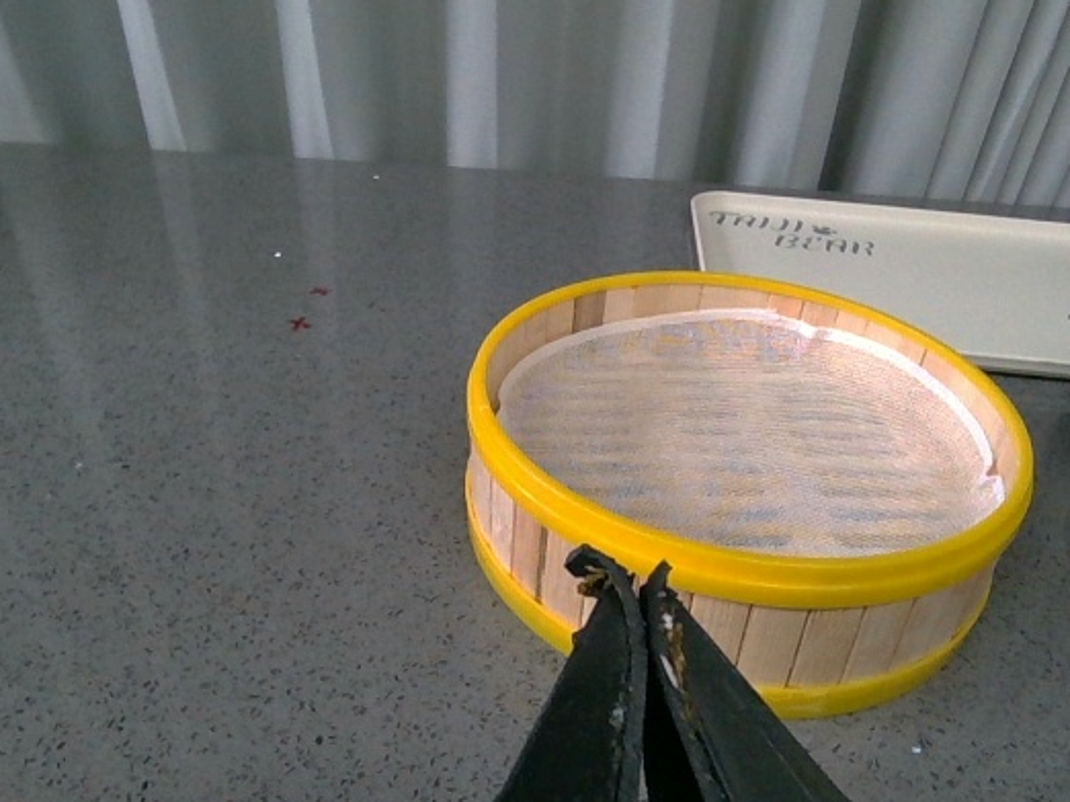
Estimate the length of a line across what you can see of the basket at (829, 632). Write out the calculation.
Physical size ≈ 18.4 cm
Edges: (467, 405), (994, 561)
Apparent size = sqrt((994 - 467)^2 + (561 - 405)^2) = 550 px
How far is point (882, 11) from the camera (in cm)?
68.0
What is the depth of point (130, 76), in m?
0.738
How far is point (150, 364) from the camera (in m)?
0.438
